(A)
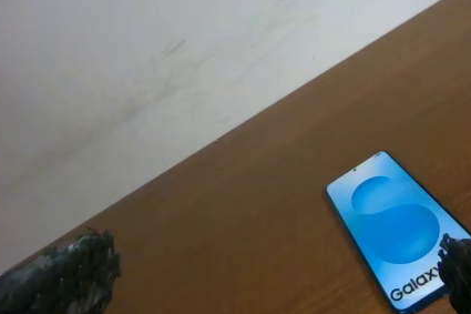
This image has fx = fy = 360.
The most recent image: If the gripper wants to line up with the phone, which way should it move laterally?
right
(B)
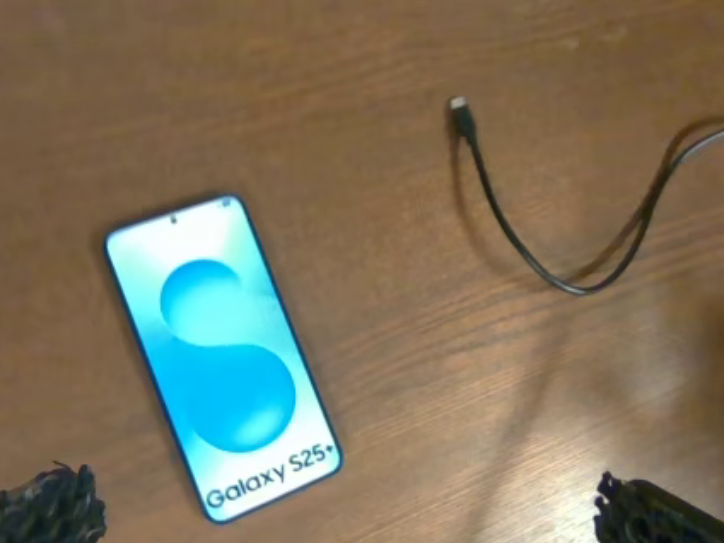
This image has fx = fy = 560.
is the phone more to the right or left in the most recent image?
left
